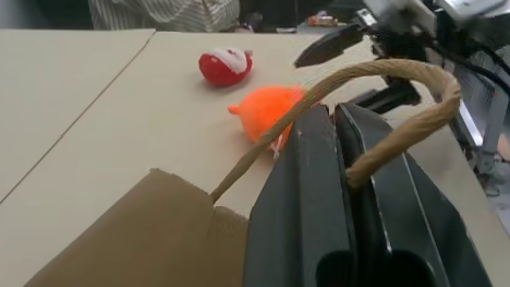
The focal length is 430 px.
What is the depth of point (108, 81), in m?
0.551
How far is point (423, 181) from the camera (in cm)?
6.7
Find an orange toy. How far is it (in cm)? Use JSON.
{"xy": [269, 103], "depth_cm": 44.3}
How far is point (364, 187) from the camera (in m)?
0.066
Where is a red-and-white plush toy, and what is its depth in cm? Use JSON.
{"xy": [226, 67], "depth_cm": 53.8}
